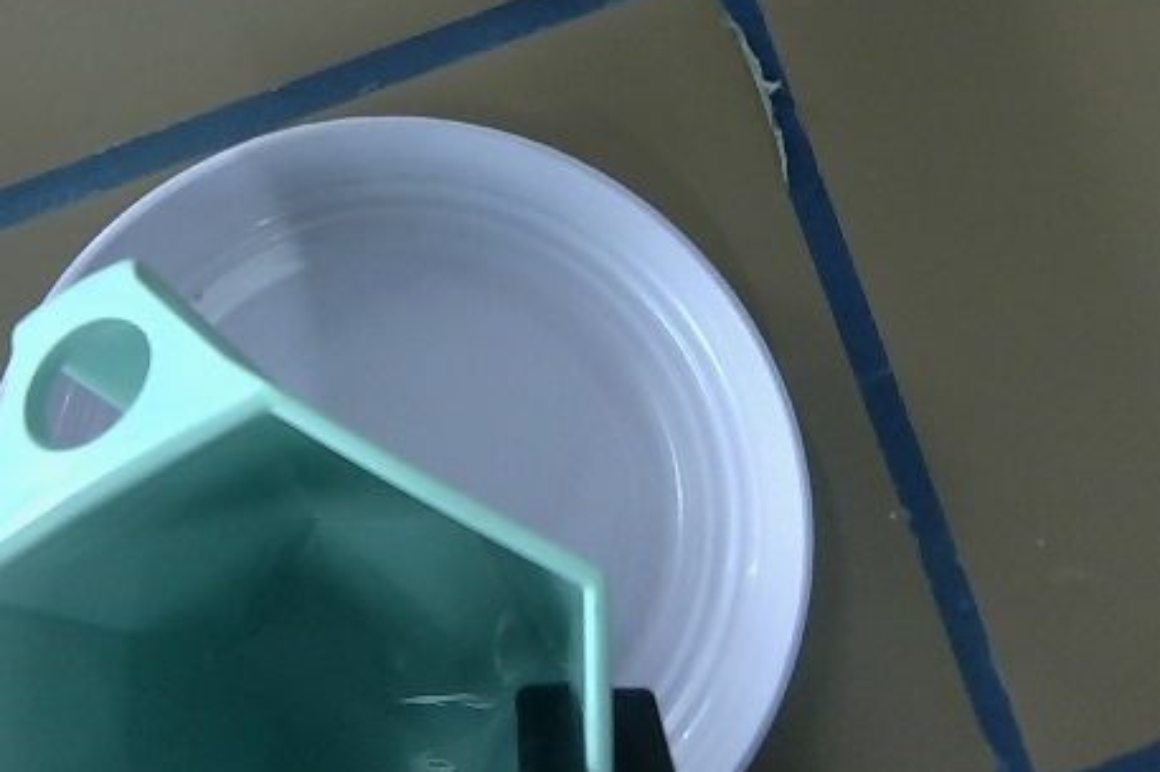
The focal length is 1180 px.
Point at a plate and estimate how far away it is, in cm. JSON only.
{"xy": [450, 285], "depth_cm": 30.0}
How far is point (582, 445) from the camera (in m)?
0.303
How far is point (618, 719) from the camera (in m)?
0.146
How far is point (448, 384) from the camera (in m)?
0.302
